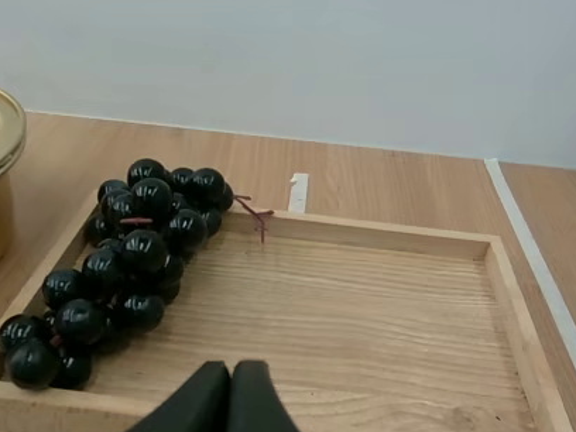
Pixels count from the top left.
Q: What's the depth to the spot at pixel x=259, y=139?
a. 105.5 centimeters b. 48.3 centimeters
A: b
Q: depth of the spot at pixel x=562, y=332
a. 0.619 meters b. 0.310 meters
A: b
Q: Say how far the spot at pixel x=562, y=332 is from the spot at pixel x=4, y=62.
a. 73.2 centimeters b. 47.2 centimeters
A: b
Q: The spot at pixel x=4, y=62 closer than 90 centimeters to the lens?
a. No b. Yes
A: b
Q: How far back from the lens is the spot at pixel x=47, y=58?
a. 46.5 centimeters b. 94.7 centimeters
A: a
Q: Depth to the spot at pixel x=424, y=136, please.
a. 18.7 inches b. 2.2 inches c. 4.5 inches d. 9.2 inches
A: a
